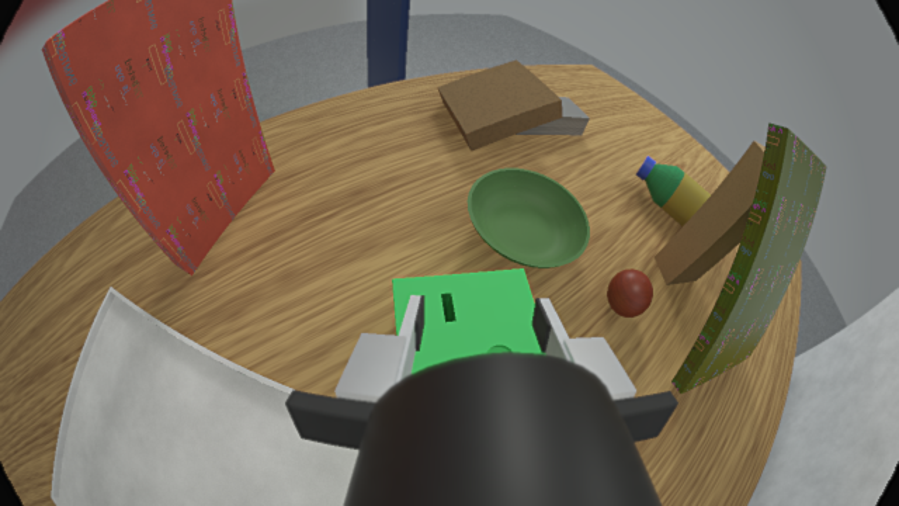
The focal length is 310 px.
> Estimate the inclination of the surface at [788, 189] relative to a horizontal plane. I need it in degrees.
60
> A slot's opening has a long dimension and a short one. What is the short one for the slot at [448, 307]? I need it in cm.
0.6
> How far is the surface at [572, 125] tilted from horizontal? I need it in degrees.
90
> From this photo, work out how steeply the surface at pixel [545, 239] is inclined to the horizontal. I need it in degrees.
1
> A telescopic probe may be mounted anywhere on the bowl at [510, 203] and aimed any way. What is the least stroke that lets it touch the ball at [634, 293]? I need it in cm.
3.3
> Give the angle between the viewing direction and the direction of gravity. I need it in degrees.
35
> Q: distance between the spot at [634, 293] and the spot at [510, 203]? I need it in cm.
13.6
